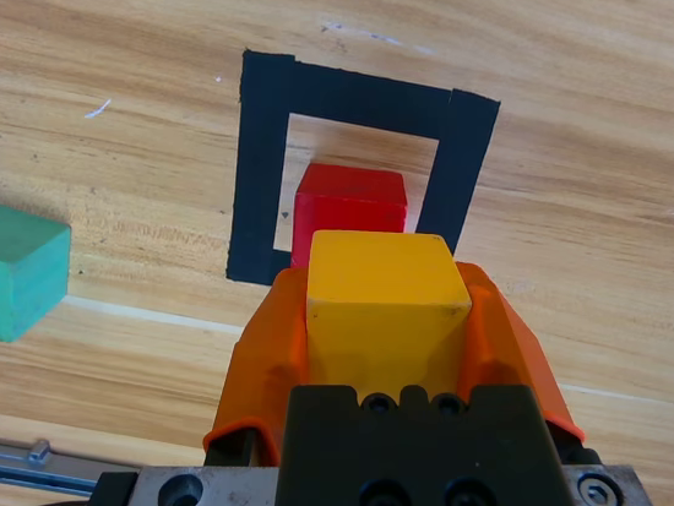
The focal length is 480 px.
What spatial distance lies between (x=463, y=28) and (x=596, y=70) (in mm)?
54

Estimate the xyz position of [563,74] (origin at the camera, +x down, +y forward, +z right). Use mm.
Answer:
(-69, 181, 87)

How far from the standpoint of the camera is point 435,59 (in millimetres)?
183

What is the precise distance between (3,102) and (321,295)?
7.04 inches

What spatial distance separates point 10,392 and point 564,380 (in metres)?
0.305

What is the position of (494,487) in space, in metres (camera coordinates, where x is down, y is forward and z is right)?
(0.032, 0.065, 0.022)

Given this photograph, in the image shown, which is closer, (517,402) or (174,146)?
(517,402)

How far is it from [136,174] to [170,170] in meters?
0.016

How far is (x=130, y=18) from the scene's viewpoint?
187 mm

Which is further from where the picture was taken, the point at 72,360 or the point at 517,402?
the point at 72,360

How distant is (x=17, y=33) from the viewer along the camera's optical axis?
0.632 feet

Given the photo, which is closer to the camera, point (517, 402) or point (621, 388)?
point (517, 402)

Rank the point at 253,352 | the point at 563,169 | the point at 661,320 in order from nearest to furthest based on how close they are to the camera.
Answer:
the point at 253,352, the point at 563,169, the point at 661,320

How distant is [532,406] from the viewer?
77 millimetres

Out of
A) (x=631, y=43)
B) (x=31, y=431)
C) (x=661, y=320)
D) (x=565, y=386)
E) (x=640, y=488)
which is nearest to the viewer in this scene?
(x=640, y=488)

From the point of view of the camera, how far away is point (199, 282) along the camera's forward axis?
0.235m

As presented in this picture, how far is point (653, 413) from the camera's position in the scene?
0.814 feet

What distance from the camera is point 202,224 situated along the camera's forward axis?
22.2cm

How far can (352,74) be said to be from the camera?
0.617 ft

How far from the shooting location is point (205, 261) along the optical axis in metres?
0.230

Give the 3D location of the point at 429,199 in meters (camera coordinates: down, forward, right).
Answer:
(-0.023, 0.207, 0.040)

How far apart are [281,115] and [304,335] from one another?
112 millimetres

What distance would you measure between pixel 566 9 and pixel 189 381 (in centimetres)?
24.7
